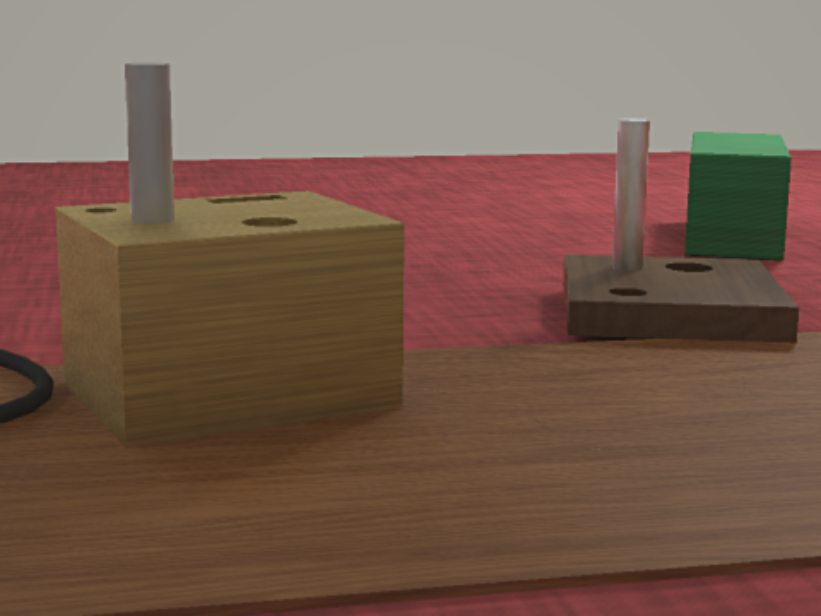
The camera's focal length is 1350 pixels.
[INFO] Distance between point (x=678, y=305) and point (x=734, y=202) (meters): 0.195
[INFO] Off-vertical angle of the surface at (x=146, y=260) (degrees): 0
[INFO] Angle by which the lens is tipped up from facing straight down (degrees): 77
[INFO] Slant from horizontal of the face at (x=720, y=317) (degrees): 90
